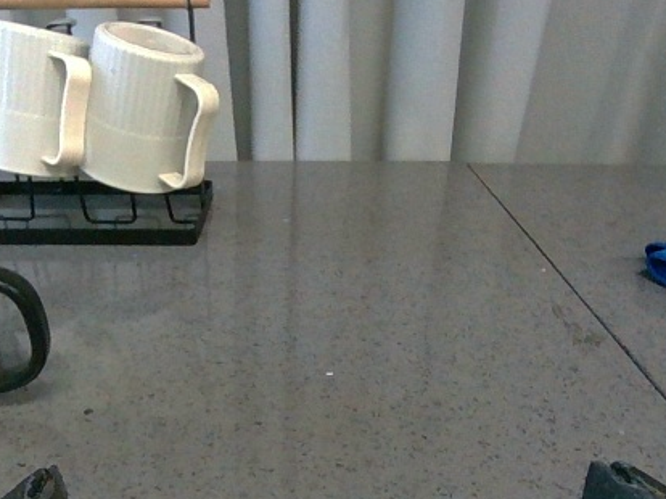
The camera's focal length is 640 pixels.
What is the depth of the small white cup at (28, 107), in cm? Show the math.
Real span ≈ 9.8 cm
Endpoints: (23, 175), (35, 27)
Span in pixels = √((35 - 23)² + (175 - 27)²) = 148 px
Depth = focal length · real span / span in pixels = 640 · 9.8 / 148 = 42.4 cm
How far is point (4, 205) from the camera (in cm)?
59.4
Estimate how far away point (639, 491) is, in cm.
8.8
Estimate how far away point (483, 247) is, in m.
0.499
